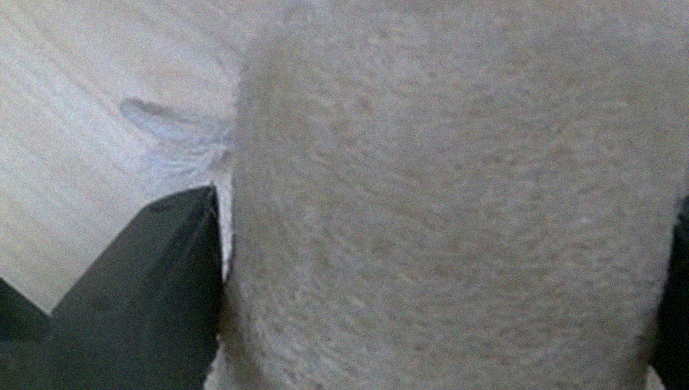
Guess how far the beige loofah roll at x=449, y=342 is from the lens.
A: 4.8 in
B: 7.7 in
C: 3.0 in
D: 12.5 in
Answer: C
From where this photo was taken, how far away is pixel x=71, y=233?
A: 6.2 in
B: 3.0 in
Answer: A
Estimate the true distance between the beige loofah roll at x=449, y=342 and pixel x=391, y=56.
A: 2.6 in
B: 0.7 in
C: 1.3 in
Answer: C
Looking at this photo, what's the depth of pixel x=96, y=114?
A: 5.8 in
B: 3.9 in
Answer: A
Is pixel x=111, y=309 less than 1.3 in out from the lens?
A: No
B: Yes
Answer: A
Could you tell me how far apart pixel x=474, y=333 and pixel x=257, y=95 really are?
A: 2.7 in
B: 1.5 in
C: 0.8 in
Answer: B
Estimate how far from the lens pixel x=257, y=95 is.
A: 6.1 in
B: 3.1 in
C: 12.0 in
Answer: B
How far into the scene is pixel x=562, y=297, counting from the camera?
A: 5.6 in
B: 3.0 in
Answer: B
